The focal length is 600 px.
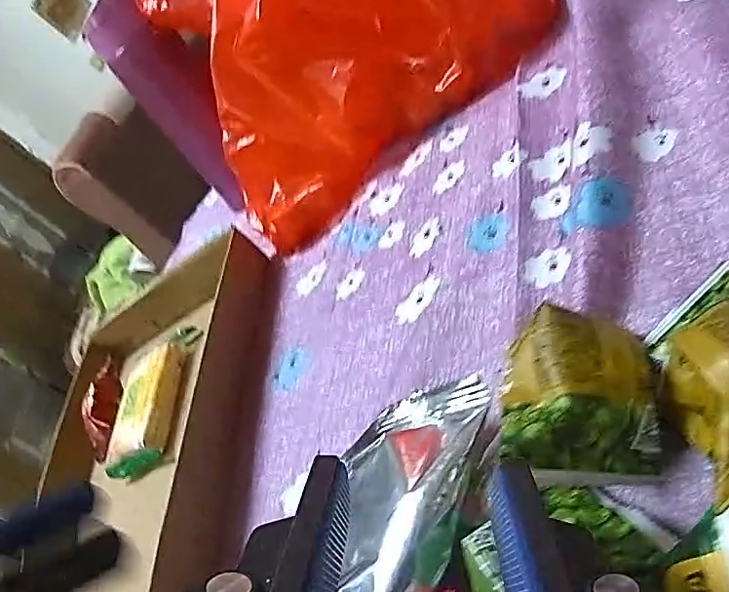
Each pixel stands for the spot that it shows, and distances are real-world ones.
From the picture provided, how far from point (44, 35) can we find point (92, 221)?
127.2 cm

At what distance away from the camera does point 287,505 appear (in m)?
0.259

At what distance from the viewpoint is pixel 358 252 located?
34.0cm

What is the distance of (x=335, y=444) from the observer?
0.259 meters

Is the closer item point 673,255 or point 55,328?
point 673,255

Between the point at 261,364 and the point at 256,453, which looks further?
the point at 261,364

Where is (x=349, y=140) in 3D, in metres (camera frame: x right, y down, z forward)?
(-0.010, -0.094, 0.357)

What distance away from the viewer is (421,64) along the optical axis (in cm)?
33.3

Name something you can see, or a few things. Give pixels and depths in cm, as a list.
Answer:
- purple flask (162,84): 45.1 cm
- silver packet (415,484): 17.0 cm
- red plastic bag (347,35): 32.6 cm

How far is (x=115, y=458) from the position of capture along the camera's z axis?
0.362 meters

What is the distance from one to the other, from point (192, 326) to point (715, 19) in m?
0.385

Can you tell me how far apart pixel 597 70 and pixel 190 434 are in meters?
0.264

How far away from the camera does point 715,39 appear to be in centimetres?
22.2

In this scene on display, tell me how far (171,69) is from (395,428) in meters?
0.380

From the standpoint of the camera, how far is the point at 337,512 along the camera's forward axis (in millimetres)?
105

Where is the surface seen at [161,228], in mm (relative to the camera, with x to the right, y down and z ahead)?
(-526, -175, 1481)

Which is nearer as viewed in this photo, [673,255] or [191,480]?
[673,255]

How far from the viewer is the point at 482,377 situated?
0.718 feet
